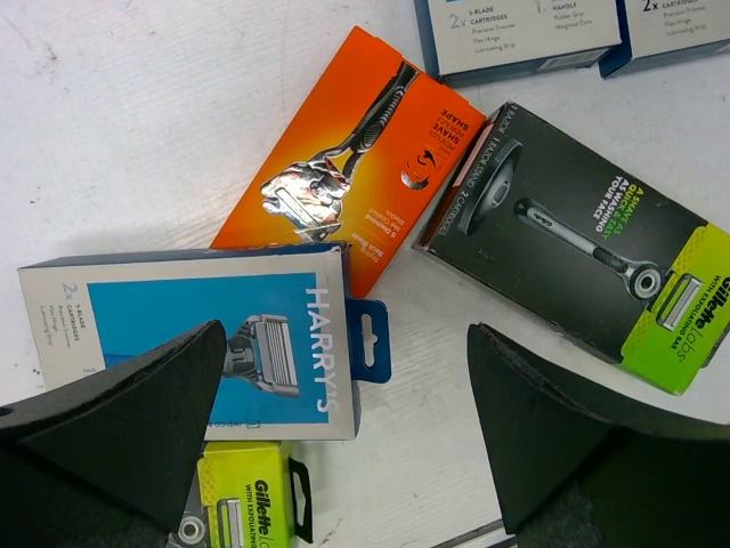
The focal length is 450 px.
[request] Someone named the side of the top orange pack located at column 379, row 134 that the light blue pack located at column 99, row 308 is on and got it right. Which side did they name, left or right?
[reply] left
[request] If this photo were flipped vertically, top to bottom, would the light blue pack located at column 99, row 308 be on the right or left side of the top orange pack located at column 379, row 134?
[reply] left
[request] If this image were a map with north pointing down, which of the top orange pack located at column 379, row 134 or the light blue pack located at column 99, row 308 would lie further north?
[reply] the light blue pack
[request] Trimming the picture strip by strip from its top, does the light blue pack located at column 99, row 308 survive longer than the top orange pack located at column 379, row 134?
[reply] yes
